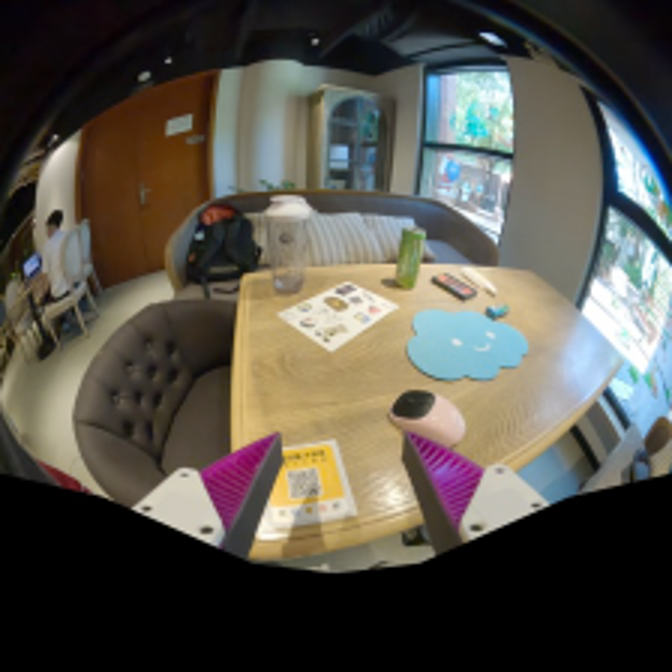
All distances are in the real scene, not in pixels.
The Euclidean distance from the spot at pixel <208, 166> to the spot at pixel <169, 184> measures 0.51 m.
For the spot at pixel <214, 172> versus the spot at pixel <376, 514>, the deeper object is the spot at pixel <214, 172>.
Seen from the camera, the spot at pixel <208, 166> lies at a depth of 2.20 m.
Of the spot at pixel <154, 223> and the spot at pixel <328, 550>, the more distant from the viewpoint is the spot at pixel <154, 223>.
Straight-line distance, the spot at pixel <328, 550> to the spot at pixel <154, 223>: 3.41 m.
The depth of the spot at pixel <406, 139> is 2.13 m.
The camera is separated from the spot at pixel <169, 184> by 2.15 m.
